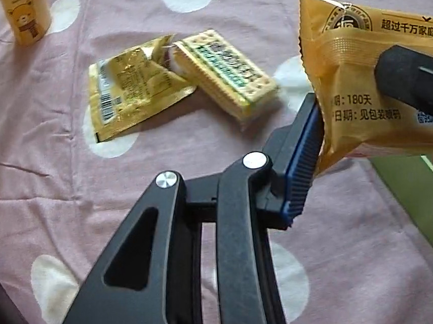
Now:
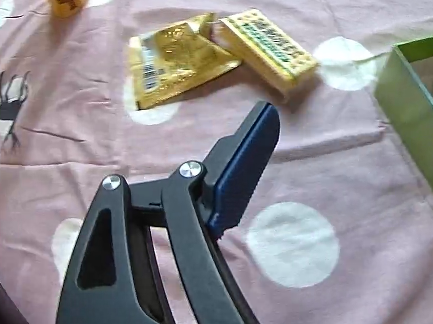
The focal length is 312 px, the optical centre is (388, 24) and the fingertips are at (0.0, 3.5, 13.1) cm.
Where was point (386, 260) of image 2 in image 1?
[363, 295]
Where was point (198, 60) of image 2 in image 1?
[152, 88]
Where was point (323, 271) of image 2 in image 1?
[294, 310]
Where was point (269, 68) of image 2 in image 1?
[224, 94]
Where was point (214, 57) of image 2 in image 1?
[169, 84]
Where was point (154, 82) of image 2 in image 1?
[111, 112]
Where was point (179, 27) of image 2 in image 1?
[133, 52]
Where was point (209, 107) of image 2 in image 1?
[168, 137]
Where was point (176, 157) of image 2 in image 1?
[136, 191]
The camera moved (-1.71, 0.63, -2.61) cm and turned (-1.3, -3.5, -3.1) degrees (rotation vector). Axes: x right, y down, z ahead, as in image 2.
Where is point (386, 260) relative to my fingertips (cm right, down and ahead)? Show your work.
Same point in image 1: (363, 295)
Lens distortion: too large to triangulate
Depth by eye ≈ 18.7 cm
Right of the camera ≈ -0.1 cm
Down from the camera ≈ 18.1 cm
From the fingertips = (right, down, depth) - fingertips = (-0.1, 18.1, 18.7) - (0.0, 3.5, 13.1) = (-0.1, 14.6, 5.6) cm
Between the fingers? no
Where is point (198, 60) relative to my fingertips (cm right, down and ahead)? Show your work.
Same point in image 1: (152, 88)
Lens distortion: too large to triangulate
Depth by eye ≈ 24.6 cm
Right of the camera ≈ -17.4 cm
Down from the camera ≈ 3.3 cm
From the fingertips = (right, down, depth) - fingertips = (-17.4, 3.3, 24.6) - (0.0, 3.5, 13.1) = (-17.4, -0.2, 11.5) cm
Between the fingers? no
